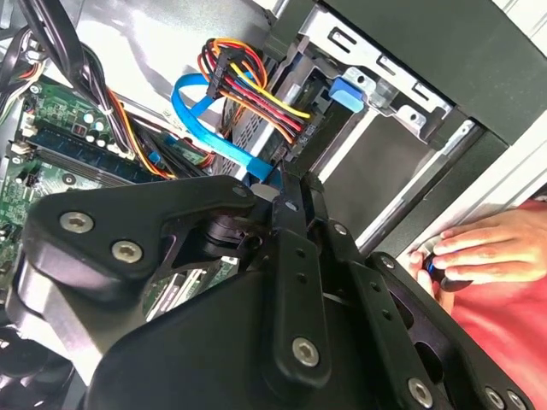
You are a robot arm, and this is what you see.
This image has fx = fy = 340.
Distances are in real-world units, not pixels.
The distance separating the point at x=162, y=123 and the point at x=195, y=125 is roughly 11.7 centimetres.
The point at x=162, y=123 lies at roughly 26.4 centimetres from the camera.
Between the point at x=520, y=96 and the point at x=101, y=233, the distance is 18.2 centimetres.
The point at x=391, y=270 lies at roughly 11.9 centimetres from the camera.
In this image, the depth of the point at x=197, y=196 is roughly 10.1 centimetres.
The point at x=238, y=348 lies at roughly 6.7 centimetres from the camera.
